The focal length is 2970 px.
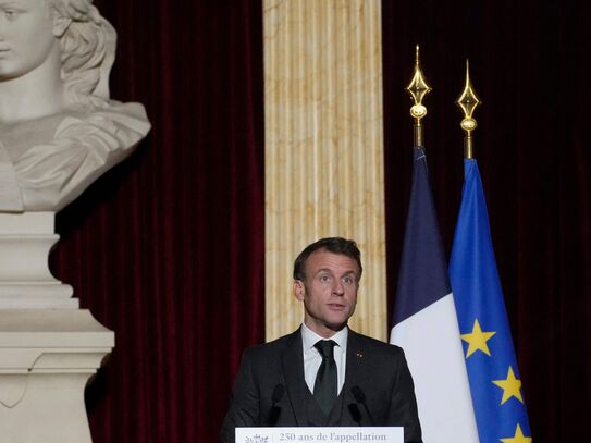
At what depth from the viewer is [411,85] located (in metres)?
11.8

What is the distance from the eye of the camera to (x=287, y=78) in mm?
12719

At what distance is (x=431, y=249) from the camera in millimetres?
11278

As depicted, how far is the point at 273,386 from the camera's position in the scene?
26.0 ft

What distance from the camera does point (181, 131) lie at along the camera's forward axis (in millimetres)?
12754

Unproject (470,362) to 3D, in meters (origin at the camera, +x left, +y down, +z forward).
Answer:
(-0.67, 0.54, 11.29)

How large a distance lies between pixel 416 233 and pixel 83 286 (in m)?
1.80

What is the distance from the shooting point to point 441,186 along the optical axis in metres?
13.0

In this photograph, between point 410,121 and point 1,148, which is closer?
point 1,148

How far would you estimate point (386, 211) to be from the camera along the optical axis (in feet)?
42.5

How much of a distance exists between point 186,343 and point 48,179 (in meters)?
1.71

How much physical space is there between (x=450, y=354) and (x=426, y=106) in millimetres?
2380

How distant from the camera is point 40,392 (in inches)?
426

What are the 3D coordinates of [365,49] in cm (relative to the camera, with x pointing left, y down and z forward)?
(-30, -74, 1283)

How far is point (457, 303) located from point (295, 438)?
189 inches

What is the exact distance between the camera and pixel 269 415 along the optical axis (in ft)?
25.3

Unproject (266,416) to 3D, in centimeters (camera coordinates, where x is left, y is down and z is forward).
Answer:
(8, 52, 791)

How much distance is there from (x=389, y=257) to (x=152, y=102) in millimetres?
1237

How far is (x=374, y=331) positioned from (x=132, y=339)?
3.36 ft
